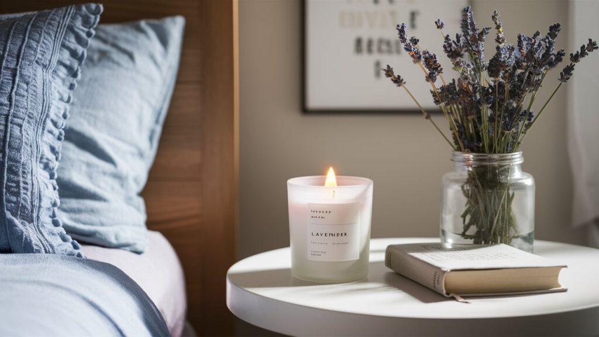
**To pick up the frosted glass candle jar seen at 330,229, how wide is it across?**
83 millimetres

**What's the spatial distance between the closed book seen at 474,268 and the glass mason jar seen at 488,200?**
They're about 131 millimetres apart.

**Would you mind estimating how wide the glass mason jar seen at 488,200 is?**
Roughly 118 millimetres.

